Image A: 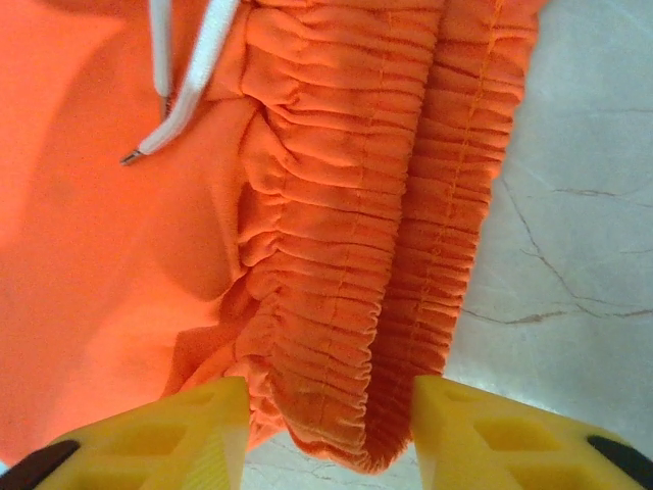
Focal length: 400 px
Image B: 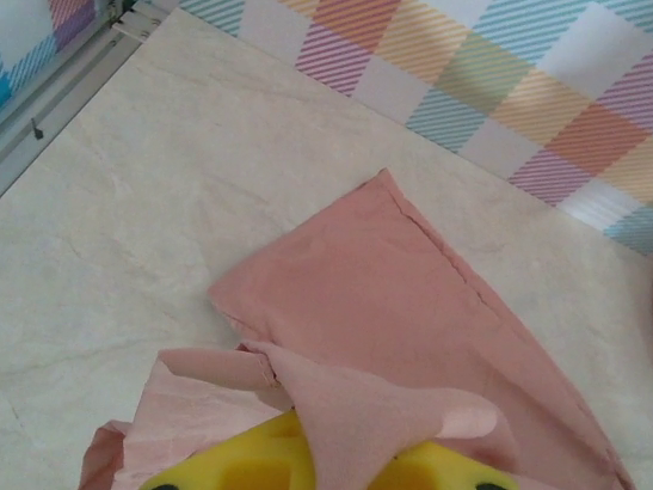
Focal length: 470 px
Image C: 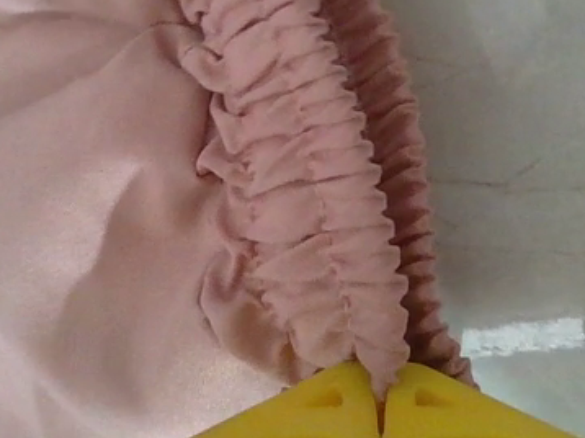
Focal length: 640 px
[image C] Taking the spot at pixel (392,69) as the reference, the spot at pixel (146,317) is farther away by 3 cm.
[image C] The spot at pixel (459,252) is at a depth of 14 cm.
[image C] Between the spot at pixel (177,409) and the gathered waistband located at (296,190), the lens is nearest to the gathered waistband located at (296,190).
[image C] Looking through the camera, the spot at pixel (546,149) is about 12 cm away.
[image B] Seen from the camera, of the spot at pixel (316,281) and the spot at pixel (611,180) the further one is the spot at pixel (611,180).
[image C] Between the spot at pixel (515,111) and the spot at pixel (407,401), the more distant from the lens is the spot at pixel (515,111).
